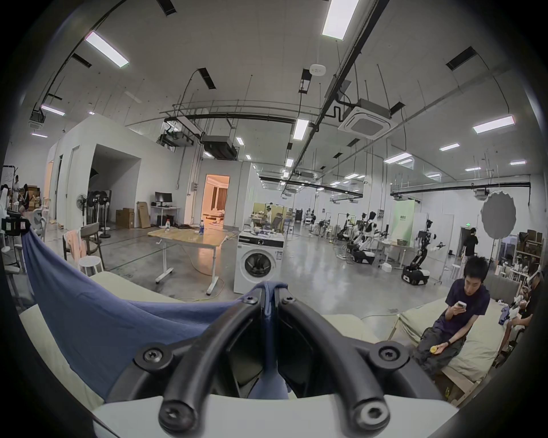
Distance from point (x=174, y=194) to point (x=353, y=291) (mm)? About 6966 millimetres
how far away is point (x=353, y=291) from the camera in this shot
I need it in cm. About 245.1 centimetres
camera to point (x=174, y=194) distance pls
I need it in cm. About 594.0 centimetres
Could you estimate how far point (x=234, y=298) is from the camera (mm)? About 1910 millimetres
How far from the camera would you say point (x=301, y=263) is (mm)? About 3900 millimetres
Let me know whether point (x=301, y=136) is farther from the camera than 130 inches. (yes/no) Yes
